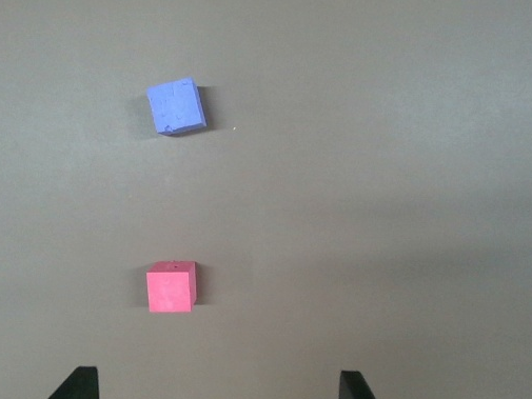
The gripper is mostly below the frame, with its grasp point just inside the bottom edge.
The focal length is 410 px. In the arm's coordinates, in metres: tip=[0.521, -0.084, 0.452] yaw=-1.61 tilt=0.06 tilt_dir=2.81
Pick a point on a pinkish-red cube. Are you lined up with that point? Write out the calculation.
Pinkish-red cube: pixel (170, 287)
Where the gripper would land: (244, 236)
Gap right in the image ≈ -0.105 m
Gap up in the image ≈ -0.063 m
Image right, in the arm's axes = (cos(yaw), sin(yaw)) = (cos(-1.61), sin(-1.61)) = (-0.039, -0.999)
Image up, in the arm's axes = (-sin(yaw), cos(yaw)) = (0.999, -0.039)
Move = gap right × image right + gap up × image up = -0.105 × (-0.039, -0.999) + (-0.063) × (0.999, -0.039) = (-0.059, 0.107) m
New position = tip + move = (0.521, -0.084) + (-0.059, 0.107) = (0.462, 0.023) m
Distance to move = √((-0.059)² + 0.107²) = 0.122 m
Lined up (within 0.02 m)? 0.122 ≥ 0.02, so no
